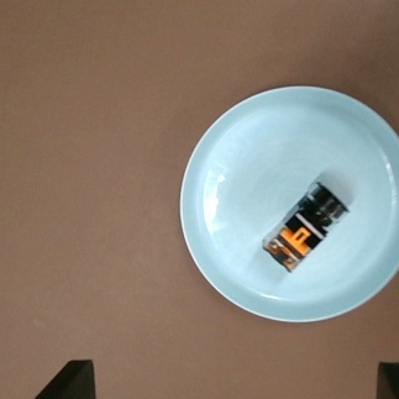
What is the full left/right, up/down, forward/back move of the jaws toward the switch near [307, 231], in inches? Round it. Digits only. Use signs: + is left and down and forward. -> [-2, -1, 8]
Tell me the distance from the viewpoint to the plate near [239, 171]. Give it in inches. Round it. Digits only. -> 15
